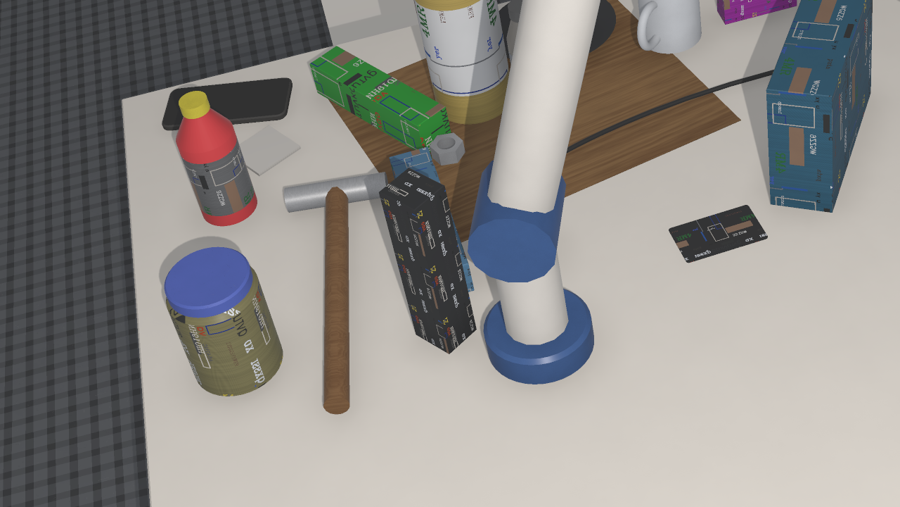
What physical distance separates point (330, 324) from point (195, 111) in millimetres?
273

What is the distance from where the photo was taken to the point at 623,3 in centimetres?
191.4

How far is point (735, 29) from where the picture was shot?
1843 millimetres

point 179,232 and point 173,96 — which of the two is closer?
point 179,232

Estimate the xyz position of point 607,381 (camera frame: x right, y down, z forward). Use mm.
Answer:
(146, 119, 1493)

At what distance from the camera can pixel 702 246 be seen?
159.8cm

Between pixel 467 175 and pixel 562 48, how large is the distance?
497 mm

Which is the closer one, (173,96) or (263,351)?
(263,351)

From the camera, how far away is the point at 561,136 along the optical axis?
1322 millimetres

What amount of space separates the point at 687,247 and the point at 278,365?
1.380ft

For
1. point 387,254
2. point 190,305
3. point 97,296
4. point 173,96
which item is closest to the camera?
point 190,305

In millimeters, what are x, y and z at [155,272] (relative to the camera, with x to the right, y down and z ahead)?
(-312, 20, 1706)

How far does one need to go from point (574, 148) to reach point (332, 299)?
32.8 cm

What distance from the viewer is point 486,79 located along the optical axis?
1760mm

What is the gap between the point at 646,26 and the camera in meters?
1.779

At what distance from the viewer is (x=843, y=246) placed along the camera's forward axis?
1567mm

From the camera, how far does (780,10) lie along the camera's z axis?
72.99 inches
